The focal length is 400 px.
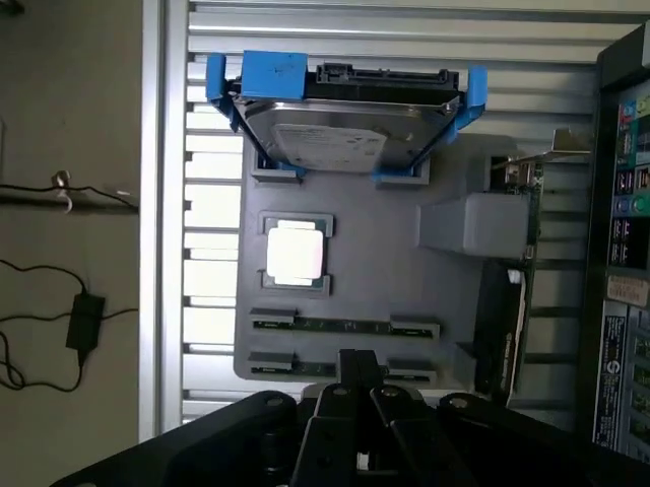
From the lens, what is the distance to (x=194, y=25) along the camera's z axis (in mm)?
327

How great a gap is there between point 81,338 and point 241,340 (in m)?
1.128

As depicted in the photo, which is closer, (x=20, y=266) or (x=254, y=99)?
(x=254, y=99)

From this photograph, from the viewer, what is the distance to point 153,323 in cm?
33.3

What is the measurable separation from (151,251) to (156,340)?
0.076 metres

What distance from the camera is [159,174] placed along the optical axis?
1.084ft

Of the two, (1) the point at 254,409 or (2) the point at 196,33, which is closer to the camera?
(1) the point at 254,409

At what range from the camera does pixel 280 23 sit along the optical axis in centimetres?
32.5

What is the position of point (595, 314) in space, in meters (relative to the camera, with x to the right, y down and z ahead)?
(0.212, 0.051, 0.308)

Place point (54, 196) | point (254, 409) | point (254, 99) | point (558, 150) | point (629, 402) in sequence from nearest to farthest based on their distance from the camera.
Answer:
1. point (254, 409)
2. point (254, 99)
3. point (558, 150)
4. point (629, 402)
5. point (54, 196)

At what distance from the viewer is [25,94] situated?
1.207 m

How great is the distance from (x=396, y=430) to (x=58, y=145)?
1435 mm

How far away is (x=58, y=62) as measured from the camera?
3.932ft

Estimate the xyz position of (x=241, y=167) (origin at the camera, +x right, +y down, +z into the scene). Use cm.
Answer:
(-6.8, -6.6, 32.7)

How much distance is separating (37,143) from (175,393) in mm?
1235

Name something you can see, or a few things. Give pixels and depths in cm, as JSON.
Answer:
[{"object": "processor", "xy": [296, 253], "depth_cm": 30.7}, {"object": "white sticker", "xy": [331, 143], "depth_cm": 22.5}, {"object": "silver hard drive", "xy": [417, 120], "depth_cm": 17.8}]

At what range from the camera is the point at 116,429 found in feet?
4.058

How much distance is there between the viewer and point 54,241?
121.2 centimetres
